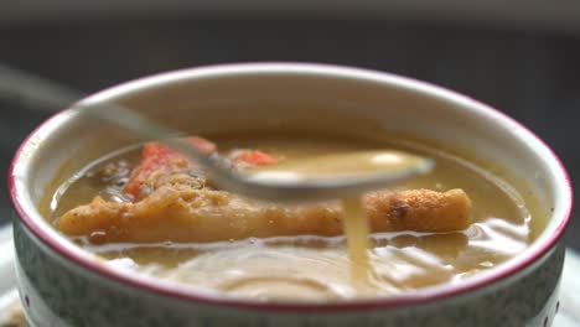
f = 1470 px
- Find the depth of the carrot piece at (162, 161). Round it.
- Close to 37 centimetres.
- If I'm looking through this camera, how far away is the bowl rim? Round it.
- That's 28 centimetres.
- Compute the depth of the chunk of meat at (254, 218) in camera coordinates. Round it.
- 33 centimetres from the camera.
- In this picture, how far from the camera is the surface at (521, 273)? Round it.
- 30 centimetres or so.
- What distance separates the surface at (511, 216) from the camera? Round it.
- I'd say 36 centimetres.
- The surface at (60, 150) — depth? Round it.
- Approximately 36 centimetres.
